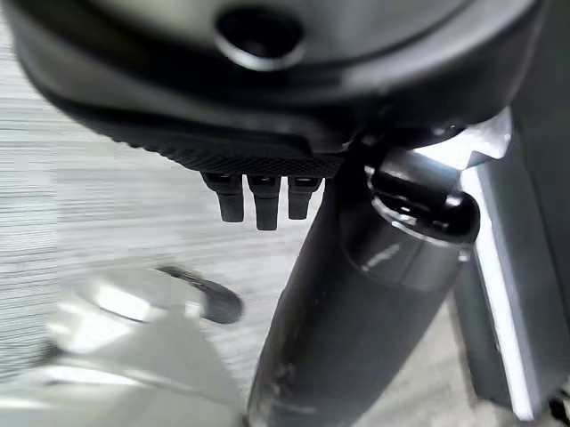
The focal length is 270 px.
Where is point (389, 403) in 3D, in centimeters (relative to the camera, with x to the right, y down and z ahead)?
(22.8, 44.3, 66.8)

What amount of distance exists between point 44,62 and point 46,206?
0.581 metres

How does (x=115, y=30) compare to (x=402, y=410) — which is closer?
(x=115, y=30)

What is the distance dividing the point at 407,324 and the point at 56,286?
594 millimetres

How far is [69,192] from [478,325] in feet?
3.189

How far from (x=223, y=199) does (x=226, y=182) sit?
0.027 meters

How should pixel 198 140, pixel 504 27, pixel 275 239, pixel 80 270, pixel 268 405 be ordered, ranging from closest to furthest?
pixel 504 27
pixel 198 140
pixel 268 405
pixel 80 270
pixel 275 239

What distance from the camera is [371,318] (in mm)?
62

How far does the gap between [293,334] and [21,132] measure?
25.98 inches

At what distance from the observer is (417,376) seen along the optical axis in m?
0.711

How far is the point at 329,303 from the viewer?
65mm

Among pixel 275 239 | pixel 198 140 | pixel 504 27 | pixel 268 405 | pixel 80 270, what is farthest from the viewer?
pixel 275 239

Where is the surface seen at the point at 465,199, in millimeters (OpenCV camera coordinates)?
(38, -6, 61)

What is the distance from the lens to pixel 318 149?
0.199ft

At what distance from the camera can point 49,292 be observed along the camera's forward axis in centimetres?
45.2

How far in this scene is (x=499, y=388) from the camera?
667mm

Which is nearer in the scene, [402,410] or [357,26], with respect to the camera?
[357,26]

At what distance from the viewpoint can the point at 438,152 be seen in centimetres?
5.7

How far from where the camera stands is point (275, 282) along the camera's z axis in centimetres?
60.7

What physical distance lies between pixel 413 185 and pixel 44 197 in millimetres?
627

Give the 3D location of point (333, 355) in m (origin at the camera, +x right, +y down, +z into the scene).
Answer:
(0.009, 0.033, 0.068)

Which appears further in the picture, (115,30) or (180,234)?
(180,234)

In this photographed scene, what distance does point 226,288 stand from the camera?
1.807 feet
